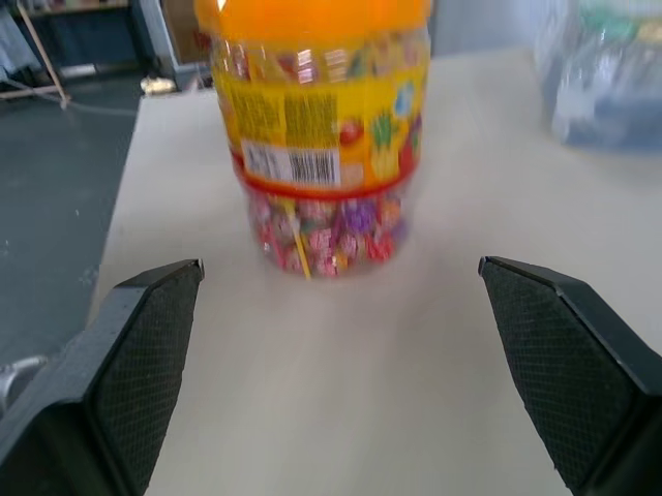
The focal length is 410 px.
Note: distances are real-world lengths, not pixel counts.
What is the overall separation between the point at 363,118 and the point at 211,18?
0.295ft

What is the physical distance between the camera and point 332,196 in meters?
0.239

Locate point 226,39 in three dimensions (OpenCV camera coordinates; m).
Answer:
(-0.049, -0.103, 0.202)

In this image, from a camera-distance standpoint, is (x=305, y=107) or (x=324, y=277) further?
(x=324, y=277)

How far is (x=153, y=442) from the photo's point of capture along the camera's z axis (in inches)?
2.78

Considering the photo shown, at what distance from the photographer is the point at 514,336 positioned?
88 millimetres

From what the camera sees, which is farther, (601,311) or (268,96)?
(268,96)

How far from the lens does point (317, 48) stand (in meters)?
0.186

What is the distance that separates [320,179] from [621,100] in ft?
1.078

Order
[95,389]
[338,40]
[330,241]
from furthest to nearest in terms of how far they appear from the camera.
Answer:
[330,241], [338,40], [95,389]

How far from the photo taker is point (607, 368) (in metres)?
0.061

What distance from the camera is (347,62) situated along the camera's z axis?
7.47 inches

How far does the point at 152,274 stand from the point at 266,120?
0.489 ft

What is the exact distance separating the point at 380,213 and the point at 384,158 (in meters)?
0.041

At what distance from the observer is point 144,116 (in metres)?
0.523

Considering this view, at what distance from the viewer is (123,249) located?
0.325 meters

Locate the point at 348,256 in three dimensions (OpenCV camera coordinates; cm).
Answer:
(1.5, 0.6, 27.4)

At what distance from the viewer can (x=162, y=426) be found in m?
0.075

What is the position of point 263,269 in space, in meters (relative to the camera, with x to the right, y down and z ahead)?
(-0.046, 0.016, 0.305)

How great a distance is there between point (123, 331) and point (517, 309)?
0.076 m

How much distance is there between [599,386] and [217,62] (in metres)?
0.219

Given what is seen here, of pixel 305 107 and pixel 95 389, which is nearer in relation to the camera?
pixel 95 389

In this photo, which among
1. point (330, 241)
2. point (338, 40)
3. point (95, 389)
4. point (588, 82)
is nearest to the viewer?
point (95, 389)
